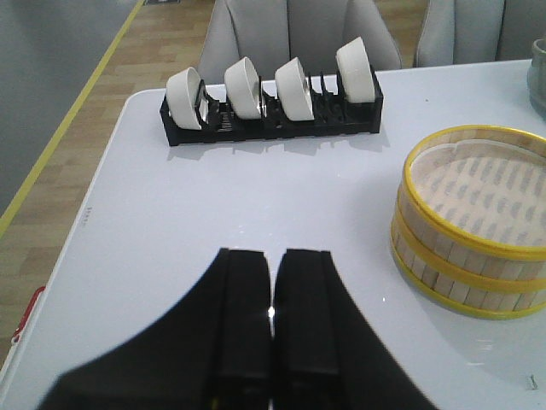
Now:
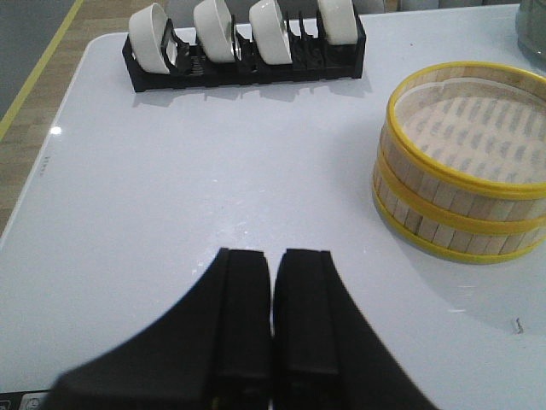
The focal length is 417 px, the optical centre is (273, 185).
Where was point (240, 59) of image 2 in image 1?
[265, 115]
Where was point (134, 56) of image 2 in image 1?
[170, 114]
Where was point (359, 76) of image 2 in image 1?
[377, 131]
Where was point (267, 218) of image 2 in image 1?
hidden
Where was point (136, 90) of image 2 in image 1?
[171, 144]
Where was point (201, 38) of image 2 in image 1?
[231, 97]
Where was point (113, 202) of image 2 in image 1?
[149, 251]
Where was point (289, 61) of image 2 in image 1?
[311, 117]
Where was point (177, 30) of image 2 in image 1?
[208, 87]
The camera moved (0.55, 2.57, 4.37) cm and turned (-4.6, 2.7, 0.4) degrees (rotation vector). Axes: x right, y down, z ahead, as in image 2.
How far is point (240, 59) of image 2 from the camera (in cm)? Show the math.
In image 1: (265, 115)
Lens distortion: small
Without the rotation = (265, 115) rotated by (4.6, -2.7, -0.4) degrees = (244, 80)
Shift in y = 80 - 59 = 21 px
Pixels from centre = 80 - 185 = -105 px
Depth = (focal length * move down - pixels from centre * move ahead) / shift = (417 * 2.57 - (-105) * 4.37) / 21 = (1071.69 - (-458.85)) / 21 = 1530.54 / 21 = 72.9 cm
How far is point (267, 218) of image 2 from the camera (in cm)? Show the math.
In image 1: hidden, so can't triangulate
Estimated depth ≈ 54.0 cm
